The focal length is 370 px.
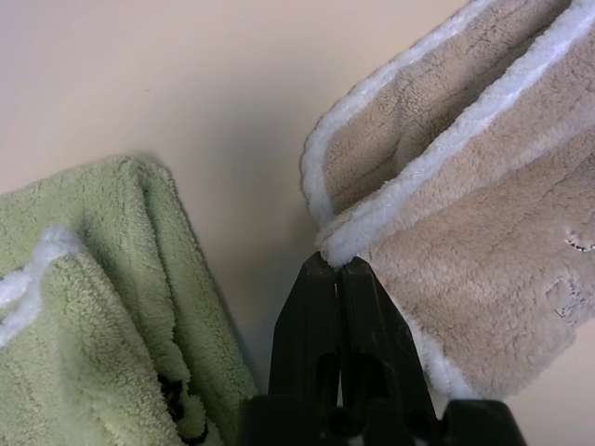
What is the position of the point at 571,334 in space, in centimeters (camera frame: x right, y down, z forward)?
(10.0, 4.0, 13.2)

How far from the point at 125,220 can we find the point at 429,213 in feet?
0.361

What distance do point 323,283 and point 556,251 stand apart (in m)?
0.097

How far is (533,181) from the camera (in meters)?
0.137

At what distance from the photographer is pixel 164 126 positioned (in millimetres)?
164

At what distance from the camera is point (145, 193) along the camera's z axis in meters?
0.145

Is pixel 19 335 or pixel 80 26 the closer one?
pixel 19 335

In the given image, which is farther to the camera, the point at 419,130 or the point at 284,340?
the point at 419,130

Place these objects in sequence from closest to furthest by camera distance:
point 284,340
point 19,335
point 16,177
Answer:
point 284,340, point 19,335, point 16,177

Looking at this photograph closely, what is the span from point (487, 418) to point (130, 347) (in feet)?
0.320

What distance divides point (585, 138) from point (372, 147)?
7.8 centimetres

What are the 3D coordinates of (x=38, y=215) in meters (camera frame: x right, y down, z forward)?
(-0.093, -0.004, 0.131)

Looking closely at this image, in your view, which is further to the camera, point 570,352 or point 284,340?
point 570,352

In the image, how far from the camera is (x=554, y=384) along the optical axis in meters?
0.143

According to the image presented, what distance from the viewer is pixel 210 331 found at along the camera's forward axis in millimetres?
142

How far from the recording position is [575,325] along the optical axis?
0.431ft

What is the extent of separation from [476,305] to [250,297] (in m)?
0.088

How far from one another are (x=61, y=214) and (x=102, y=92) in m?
0.070

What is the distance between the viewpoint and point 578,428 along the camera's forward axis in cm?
14.2

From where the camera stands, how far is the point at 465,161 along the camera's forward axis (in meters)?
0.126

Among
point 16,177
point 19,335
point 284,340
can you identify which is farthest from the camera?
point 16,177

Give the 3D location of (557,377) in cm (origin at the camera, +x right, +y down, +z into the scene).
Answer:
(10.2, 6.0, 14.3)

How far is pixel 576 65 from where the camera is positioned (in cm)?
12.7
